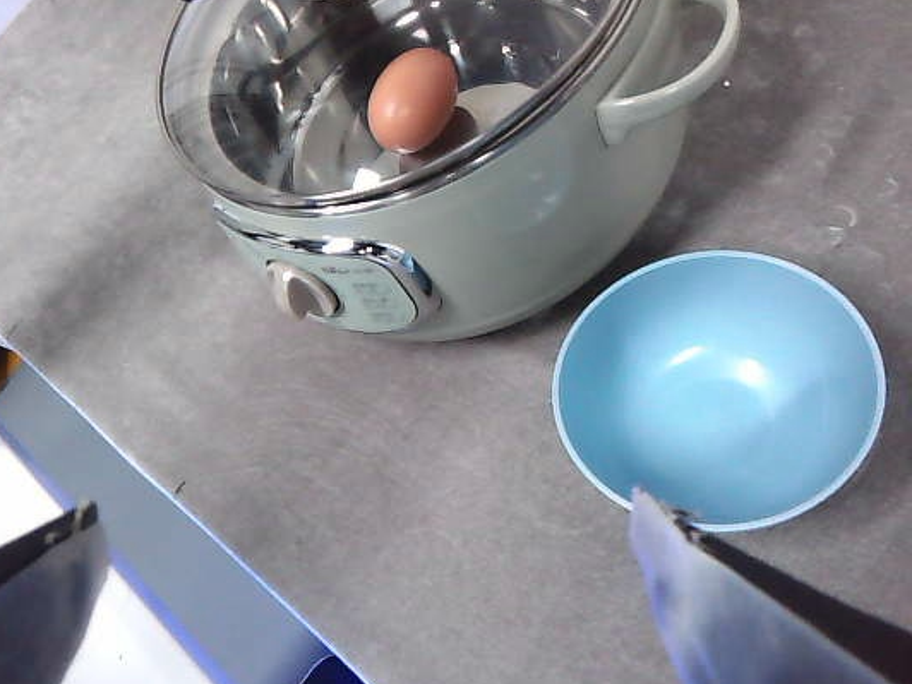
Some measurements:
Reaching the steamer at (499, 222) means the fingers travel 5 cm to the right, 2 cm up and 21 cm forward.
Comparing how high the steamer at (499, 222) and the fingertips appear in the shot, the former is higher.
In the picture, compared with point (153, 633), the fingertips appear higher.
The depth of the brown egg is 39 cm.
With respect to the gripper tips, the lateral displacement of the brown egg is 2 cm to the right.
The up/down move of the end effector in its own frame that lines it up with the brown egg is 6 cm up.
